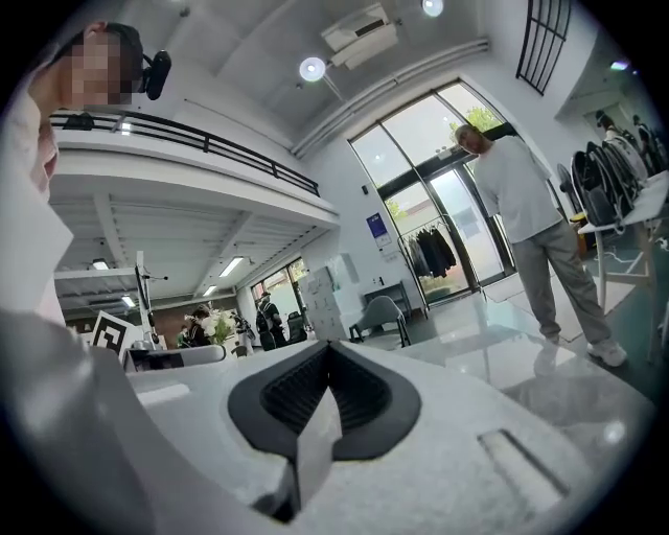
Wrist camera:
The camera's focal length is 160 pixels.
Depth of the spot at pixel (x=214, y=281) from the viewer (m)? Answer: It's about 4.45 metres away.
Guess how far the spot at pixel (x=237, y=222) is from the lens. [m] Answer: About 2.36 metres.
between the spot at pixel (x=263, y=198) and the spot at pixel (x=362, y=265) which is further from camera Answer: The spot at pixel (x=362, y=265) is more distant.
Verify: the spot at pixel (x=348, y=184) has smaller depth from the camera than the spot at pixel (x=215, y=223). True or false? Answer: false
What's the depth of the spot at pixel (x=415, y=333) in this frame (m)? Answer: Depth: 2.14 metres.
